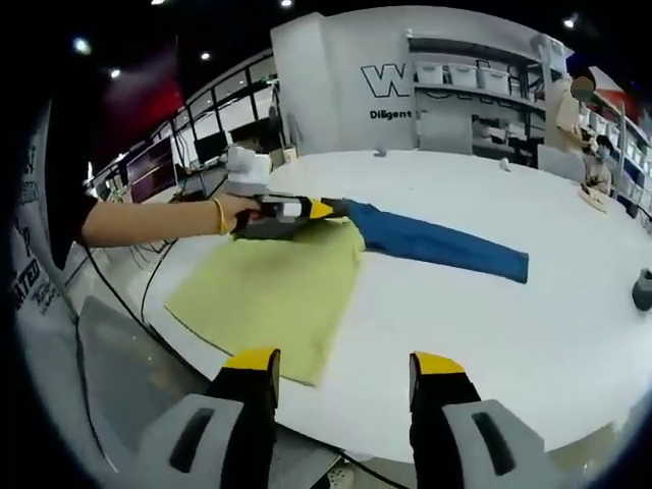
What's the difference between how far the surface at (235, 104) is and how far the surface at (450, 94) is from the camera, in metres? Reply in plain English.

The depth gap between the surface at (450, 94) and the farther surface at (235, 104) is 1.28 m.

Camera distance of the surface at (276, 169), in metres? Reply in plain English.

The scene depth at the surface at (276, 169) is 1.05 m.

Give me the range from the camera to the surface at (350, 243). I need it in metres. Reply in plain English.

In this image, the depth of the surface at (350, 243) is roughly 0.40 m.

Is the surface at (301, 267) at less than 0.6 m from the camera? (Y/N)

Y

